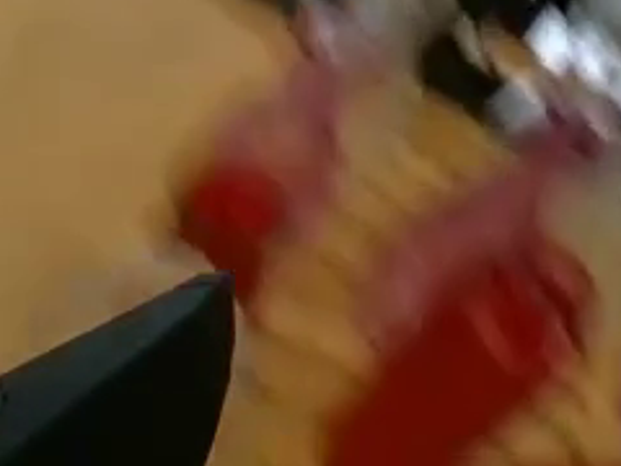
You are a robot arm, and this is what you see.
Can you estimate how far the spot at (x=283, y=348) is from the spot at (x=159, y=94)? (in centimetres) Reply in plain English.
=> As the crow flies, the spot at (x=159, y=94) to the spot at (x=283, y=348) is 34.7 cm.
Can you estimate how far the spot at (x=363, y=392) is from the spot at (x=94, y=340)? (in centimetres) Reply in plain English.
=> As the crow flies, the spot at (x=94, y=340) to the spot at (x=363, y=392) is 24.1 cm.
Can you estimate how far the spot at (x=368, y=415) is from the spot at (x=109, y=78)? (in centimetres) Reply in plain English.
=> As the crow flies, the spot at (x=109, y=78) to the spot at (x=368, y=415) is 41.9 cm.
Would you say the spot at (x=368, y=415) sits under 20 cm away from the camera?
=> nope
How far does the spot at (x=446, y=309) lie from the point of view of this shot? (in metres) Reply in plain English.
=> The depth of the spot at (x=446, y=309) is 0.279 m.
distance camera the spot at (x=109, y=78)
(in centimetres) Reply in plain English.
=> Seen from the camera, the spot at (x=109, y=78) lies at a depth of 65.4 cm.
